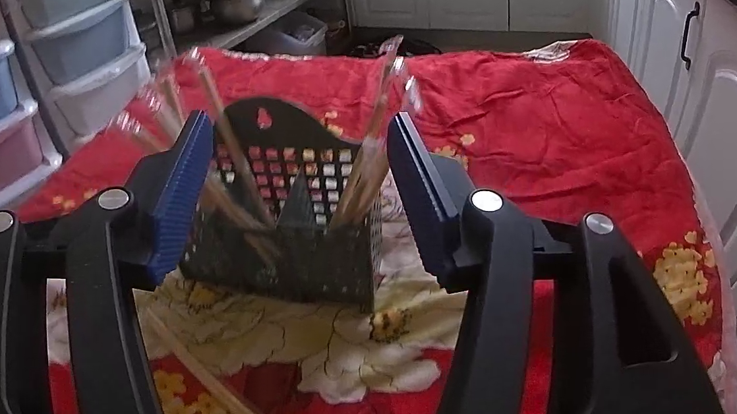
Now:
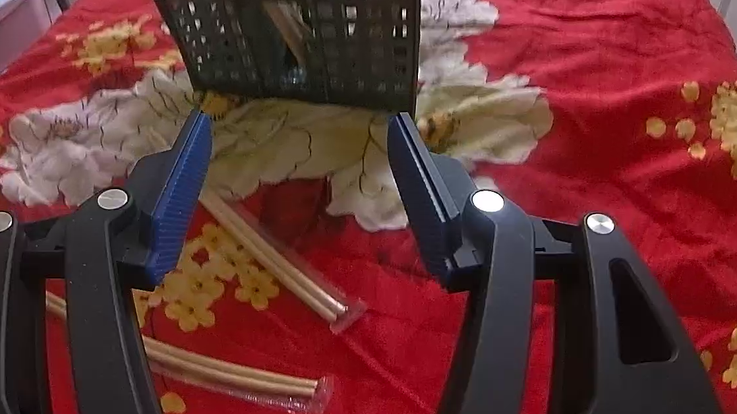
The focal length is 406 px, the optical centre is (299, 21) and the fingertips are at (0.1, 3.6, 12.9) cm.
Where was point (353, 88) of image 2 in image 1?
[319, 289]
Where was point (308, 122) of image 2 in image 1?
[282, 318]
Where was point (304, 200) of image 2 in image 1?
[279, 380]
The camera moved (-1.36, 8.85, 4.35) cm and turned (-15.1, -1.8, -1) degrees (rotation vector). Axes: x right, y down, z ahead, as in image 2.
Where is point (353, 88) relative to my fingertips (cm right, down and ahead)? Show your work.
Same point in image 1: (319, 289)
Lens distortion: too large to triangulate
Depth: about 26.1 cm
Right of the camera = (x - centre x) * depth / focal length = (353 - 299) * 26.1 / 406 = 3.5 cm
Down from the camera = (y - centre y) * depth / focal length = (88 - 21) * 26.1 / 406 = 4.3 cm
Offset = (right, down, depth) - fingertips = (3.5, 4.3, 26.1) - (0.1, 3.6, 12.9) = (3.4, 0.7, 13.2) cm
Between the fingers? no
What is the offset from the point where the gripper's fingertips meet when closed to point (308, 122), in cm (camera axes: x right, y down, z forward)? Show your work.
Same point in image 1: (282, 318)
Lens distortion: too large to triangulate
Depth: about 25.6 cm
Right of the camera = (x - centre x) * depth / focal length = (308 - 299) * 25.6 / 406 = 0.6 cm
Down from the camera = (y - centre y) * depth / focal length = (122 - 21) * 25.6 / 406 = 6.4 cm
Offset = (right, down, depth) - fingertips = (0.6, 6.4, 25.6) - (0.1, 3.6, 12.9) = (0.5, 2.8, 12.7) cm
Between the fingers? no
